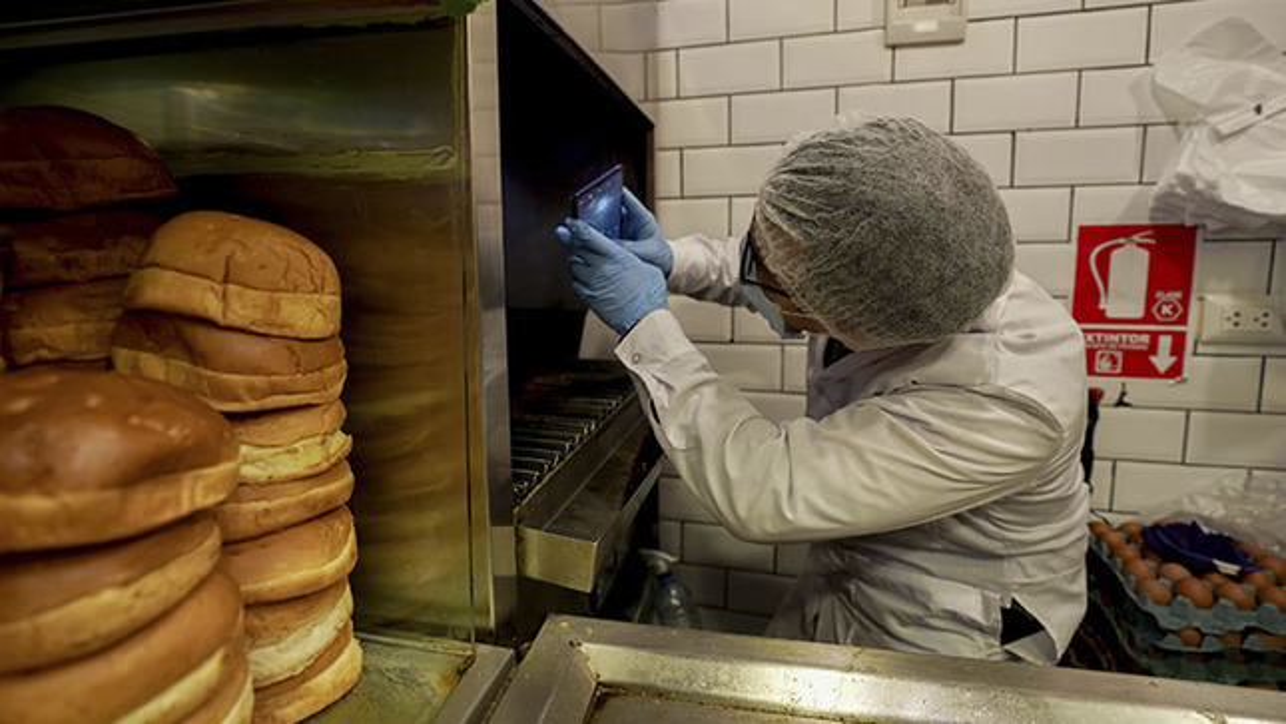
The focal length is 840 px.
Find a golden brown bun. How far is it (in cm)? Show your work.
Position in the image: (228, 362)
Edge pixels: (112, 342), (341, 381)
Span in pixels = √((341 − 112)² + (381 − 342)²) = 232 px
Real span ≈ 14.8 cm
Distance = focal length × real span ÷ span in pixels = 840 × 14.8 ÷ 232 = 53.6 cm
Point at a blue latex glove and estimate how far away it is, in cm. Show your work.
Position in the image: (611, 278)
Edge pixels: (561, 226), (648, 314)
Span in pixels = √((648 − 561)² + (314 − 226)²) = 124 px
Real span ≈ 13.1 cm
Distance = focal length × real span ÷ span in pixels = 840 × 13.1 ÷ 124 = 88.7 cm
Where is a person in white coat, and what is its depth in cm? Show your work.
Position in the image: (884, 397)
Edge pixels: (756, 202), (1051, 661)
Span in pixels = √((1051 − 756)² + (661 − 202)²) = 546 px
Real span ≈ 53.1 cm
Distance = focal length × real span ÷ span in pixels = 840 × 53.1 ÷ 546 = 81.7 cm
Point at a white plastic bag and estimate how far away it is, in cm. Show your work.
Position in the image: (1225, 130)
Edge pixels: (1221, 20), (1227, 230)
Span in pixels = √((1227 − 1221)² + (230 − 20)²) = 210 px
Real span ≈ 26.4 cm
Distance = focal length × real span ÷ span in pixels = 840 × 26.4 ÷ 210 = 105.6 cm
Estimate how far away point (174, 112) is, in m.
0.66
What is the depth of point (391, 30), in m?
0.59
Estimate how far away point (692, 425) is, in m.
0.83
